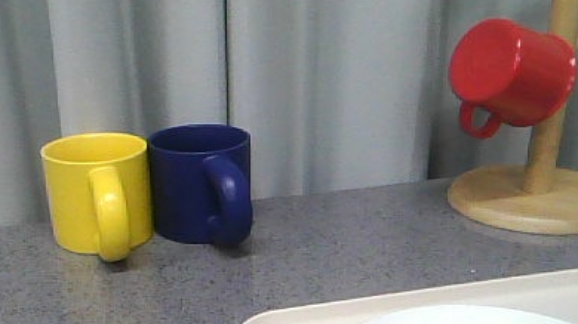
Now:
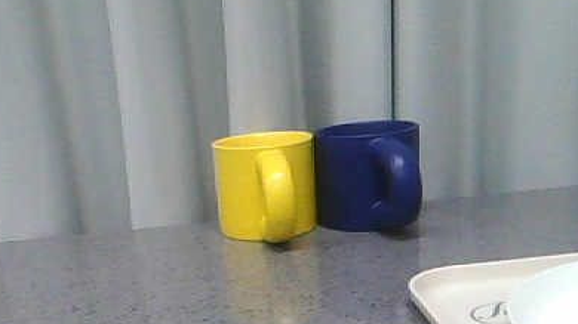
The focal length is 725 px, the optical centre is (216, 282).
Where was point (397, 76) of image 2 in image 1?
[231, 77]
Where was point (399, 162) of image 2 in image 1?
[230, 184]
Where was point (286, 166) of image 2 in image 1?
[119, 185]
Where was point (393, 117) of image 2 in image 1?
[227, 119]
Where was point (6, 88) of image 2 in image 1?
out of view
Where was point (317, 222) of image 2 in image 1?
[154, 231]
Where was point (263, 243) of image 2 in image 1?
[97, 259]
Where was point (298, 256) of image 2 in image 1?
[133, 279]
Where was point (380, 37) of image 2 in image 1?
[212, 38]
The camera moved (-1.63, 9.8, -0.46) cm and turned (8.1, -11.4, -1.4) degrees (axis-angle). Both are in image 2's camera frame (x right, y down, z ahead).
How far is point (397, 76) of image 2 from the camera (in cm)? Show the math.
In image 1: (231, 77)
Lens distortion: small
Corrected for the turn = (231, 77) rotated by (-8.1, 11.4, 1.4) degrees = (379, 183)
Parallax in y = 183 - 76 = 107 px
Pixels from centre = 183 - 282 = -99 px
Depth = (focal length × move down - pixels from centre × move ahead) / parallax = (725 × 9.8 - (-99) × (-0.46)) / 107 = (7105 - 45.54) / 107 = 7059.46 / 107 = 66.0 cm
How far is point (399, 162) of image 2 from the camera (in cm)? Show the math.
In image 1: (230, 184)
Lens distortion: small
Corrected for the turn = (230, 184) rotated by (-8.1, 11.4, 1.4) degrees = (377, 288)
Parallax in y = 288 - 162 = 126 px
Pixels from centre = 288 - 282 = 6 px
Depth = (focal length × move down - pixels from centre × move ahead) / parallax = (725 × 9.8 - 6 × (-0.46)) / 126 = (7105 - (-2.76)) / 126 = 7107.76 / 126 = 56.4 cm
